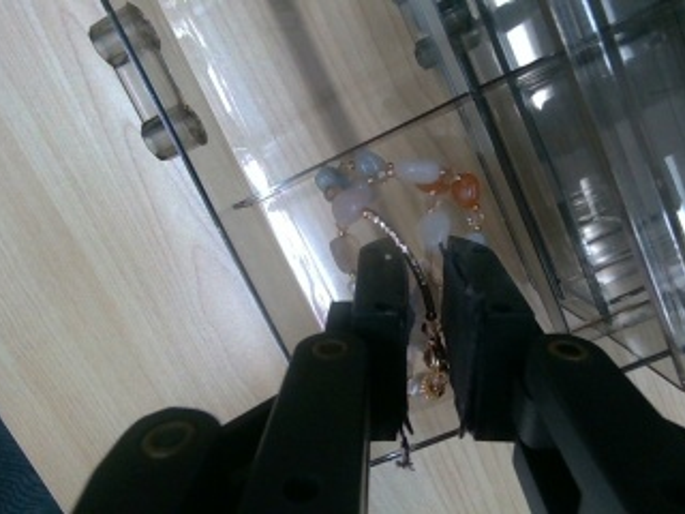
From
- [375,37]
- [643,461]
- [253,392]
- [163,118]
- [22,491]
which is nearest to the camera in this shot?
[643,461]

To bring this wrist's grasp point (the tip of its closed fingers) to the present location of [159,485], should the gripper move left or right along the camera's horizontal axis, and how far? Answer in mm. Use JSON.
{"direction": "left", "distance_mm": 37}

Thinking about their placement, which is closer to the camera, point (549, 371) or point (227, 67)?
point (549, 371)

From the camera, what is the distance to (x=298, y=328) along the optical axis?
21.1 cm

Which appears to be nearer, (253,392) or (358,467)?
(358,467)

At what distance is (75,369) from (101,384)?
0.044 ft

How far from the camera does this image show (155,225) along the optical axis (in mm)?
208

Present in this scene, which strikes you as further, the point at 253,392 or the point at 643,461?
the point at 253,392

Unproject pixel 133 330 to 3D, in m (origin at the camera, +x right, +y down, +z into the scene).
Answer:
(-0.094, 0.034, 0.218)

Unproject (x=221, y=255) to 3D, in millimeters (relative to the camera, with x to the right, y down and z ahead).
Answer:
(-52, 0, 208)

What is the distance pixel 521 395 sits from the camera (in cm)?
7.2

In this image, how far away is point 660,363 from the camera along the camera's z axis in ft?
0.33

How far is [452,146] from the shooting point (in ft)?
0.62

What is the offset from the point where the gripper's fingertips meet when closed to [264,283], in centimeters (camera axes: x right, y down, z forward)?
(-5.1, 0.5, 9.7)

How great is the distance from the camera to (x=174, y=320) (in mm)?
216

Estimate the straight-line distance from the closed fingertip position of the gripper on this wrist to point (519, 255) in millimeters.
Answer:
103

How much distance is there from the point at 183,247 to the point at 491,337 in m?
0.17

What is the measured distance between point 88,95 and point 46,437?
161mm

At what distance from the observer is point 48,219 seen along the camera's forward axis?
0.694ft

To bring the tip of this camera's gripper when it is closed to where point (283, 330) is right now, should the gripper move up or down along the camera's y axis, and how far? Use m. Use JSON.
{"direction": "down", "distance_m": 0.027}

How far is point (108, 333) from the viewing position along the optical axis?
0.22 meters

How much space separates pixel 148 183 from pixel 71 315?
0.236 ft

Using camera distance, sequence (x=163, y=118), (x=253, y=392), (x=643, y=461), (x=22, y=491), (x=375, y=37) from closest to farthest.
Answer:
(x=643, y=461)
(x=163, y=118)
(x=375, y=37)
(x=253, y=392)
(x=22, y=491)

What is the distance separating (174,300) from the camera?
21.4 cm

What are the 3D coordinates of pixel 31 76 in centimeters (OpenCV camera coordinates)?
(-12.8, -7.5, 20.0)

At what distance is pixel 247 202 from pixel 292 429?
156 mm

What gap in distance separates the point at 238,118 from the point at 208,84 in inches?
0.70
